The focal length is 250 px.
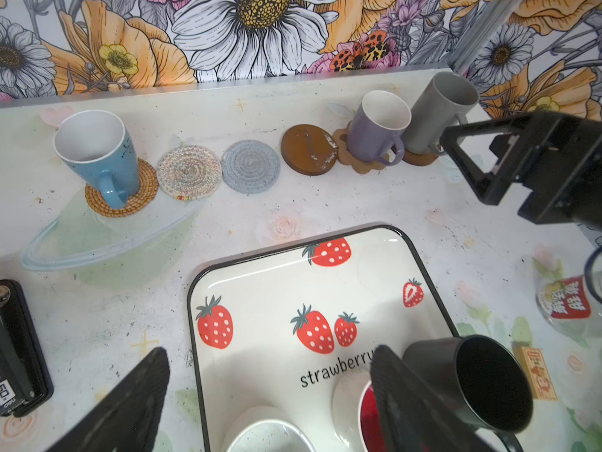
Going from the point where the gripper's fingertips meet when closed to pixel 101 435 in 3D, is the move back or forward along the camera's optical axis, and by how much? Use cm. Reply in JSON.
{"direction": "back", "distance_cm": 3.9}

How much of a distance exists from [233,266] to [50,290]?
0.790 feet

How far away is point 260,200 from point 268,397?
10.41 inches

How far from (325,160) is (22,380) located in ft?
1.62

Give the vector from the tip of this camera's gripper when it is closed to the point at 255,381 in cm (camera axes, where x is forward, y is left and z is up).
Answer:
(22.3, 4.7, -13.3)

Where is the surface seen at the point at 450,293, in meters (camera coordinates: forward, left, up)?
(0.435, -0.233, -0.098)

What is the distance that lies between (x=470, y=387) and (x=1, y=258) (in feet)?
2.06

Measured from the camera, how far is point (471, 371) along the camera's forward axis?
0.34m

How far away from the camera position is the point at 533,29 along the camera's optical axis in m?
0.61

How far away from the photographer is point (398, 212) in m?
0.48

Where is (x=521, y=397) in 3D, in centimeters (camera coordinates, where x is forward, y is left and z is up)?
(29.5, -22.3, -16.4)

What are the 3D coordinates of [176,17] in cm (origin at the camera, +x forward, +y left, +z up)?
(41.6, 22.1, 34.6)

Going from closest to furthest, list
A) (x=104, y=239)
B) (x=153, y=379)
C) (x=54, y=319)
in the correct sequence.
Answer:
(x=153, y=379) < (x=54, y=319) < (x=104, y=239)

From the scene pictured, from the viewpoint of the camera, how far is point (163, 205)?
1.258 ft

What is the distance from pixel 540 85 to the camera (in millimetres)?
624

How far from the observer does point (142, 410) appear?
73 millimetres

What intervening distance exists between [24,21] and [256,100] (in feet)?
1.27

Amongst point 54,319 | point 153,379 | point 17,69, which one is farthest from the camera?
point 17,69

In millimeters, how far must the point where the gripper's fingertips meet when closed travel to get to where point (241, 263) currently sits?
275

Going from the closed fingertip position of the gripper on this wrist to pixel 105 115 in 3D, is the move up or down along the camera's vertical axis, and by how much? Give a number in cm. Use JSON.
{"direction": "up", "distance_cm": 18.4}

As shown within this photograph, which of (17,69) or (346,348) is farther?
(17,69)

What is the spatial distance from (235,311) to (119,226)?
0.21 meters

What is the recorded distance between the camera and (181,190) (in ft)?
1.29

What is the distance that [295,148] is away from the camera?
47.5 centimetres

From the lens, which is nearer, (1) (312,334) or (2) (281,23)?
(1) (312,334)

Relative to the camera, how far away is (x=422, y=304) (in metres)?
0.41

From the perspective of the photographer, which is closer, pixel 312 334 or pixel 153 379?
pixel 153 379
